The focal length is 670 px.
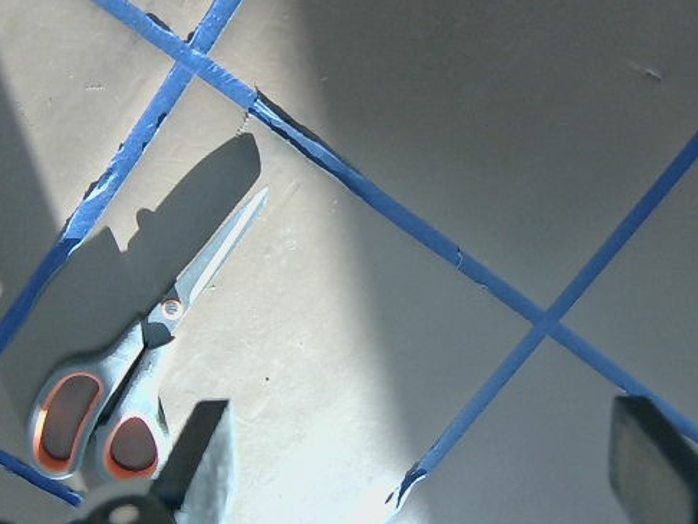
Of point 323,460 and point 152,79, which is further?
point 323,460

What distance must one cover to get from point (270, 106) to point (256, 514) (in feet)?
0.74

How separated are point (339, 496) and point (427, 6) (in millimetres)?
270

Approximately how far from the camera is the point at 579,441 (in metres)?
0.39

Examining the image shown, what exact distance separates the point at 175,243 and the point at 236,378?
0.261ft

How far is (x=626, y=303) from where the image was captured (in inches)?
14.62

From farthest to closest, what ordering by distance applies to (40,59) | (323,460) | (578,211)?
(323,460)
(578,211)
(40,59)

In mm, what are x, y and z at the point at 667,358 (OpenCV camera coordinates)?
(183, 55, 381)

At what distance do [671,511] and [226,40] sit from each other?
283mm

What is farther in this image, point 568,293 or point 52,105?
point 568,293

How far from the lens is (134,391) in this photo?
1.153ft

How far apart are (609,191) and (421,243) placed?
0.10m

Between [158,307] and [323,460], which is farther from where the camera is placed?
[323,460]

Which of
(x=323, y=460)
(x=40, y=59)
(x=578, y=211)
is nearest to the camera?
(x=40, y=59)

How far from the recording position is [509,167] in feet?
1.14

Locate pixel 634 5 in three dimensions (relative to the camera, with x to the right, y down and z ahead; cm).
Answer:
(14.4, -13.0, 33.3)

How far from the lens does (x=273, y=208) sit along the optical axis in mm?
345

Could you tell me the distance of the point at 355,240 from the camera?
35.2 cm

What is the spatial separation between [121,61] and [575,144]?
0.23 m

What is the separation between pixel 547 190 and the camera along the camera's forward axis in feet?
1.16

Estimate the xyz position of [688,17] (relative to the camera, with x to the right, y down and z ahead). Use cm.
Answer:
(17.4, -12.5, 33.6)

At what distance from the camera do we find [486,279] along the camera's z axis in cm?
36.3

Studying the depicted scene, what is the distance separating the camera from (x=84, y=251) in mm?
345
